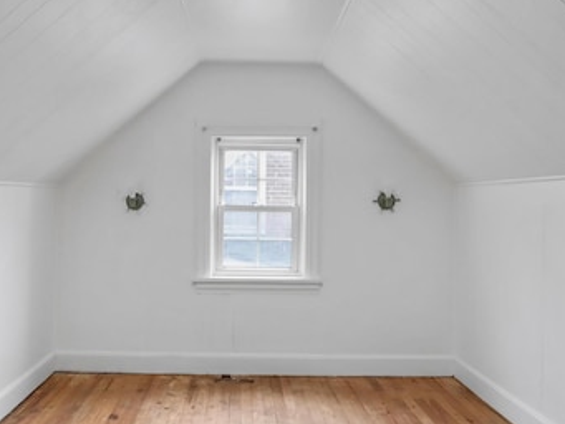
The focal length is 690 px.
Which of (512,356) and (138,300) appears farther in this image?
(138,300)

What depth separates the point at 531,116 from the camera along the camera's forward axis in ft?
10.5

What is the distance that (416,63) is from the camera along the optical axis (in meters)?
3.67

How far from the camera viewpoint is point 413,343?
529 centimetres

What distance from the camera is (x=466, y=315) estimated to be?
5.06 metres

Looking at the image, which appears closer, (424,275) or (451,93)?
(451,93)

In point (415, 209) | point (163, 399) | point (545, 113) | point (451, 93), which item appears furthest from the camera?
point (415, 209)

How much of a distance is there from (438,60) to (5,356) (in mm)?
3045

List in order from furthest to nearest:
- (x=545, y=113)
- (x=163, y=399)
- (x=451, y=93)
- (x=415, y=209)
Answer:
(x=415, y=209)
(x=163, y=399)
(x=451, y=93)
(x=545, y=113)

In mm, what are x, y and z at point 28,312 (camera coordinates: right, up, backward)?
(-1713, -677, -4572)

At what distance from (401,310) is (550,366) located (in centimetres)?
164

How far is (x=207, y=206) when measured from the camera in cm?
524

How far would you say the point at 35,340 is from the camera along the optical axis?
15.5 ft

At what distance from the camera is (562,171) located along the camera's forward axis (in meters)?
3.54

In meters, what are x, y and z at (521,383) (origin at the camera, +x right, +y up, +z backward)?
(1.41, -1.02, -4.11)

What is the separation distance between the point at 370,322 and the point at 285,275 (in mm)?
735

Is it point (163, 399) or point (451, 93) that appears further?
point (163, 399)

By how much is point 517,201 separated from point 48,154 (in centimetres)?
290

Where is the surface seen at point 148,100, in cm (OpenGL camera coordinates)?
(-98, 81, -497)

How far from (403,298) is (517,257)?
126cm

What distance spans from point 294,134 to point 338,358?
1.74 meters

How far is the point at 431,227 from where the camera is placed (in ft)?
17.4

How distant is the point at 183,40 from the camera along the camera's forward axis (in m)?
4.25
